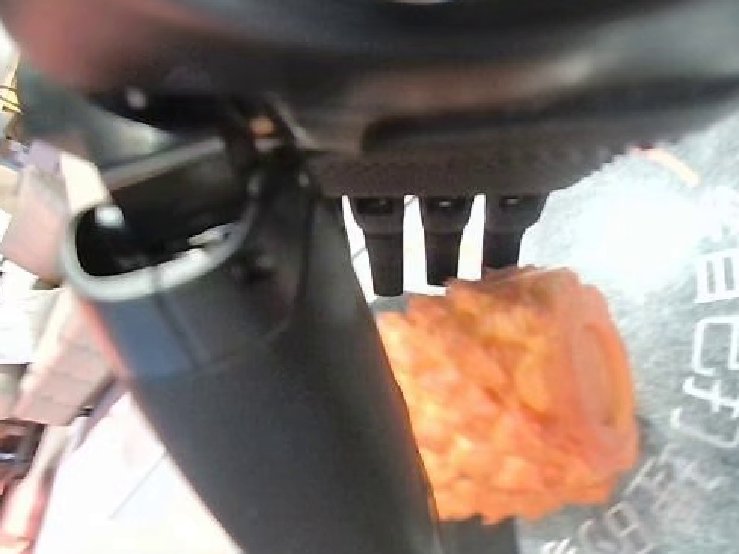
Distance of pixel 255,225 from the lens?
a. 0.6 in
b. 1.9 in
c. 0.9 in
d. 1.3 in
b
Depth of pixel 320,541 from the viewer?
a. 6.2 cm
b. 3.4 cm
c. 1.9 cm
a
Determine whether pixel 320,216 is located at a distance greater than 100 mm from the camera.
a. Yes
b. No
b
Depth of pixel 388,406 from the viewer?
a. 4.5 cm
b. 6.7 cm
b
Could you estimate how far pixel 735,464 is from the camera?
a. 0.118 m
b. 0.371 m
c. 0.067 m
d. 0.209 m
a
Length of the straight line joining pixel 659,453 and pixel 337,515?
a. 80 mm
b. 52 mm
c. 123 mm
c
